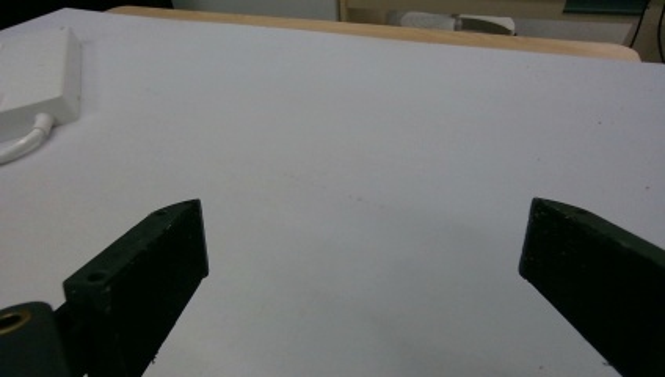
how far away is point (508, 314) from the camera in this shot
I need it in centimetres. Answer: Approximately 14.3cm.
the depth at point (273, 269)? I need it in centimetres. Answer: Approximately 16.8cm.
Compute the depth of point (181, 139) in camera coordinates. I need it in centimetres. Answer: Approximately 25.7cm.
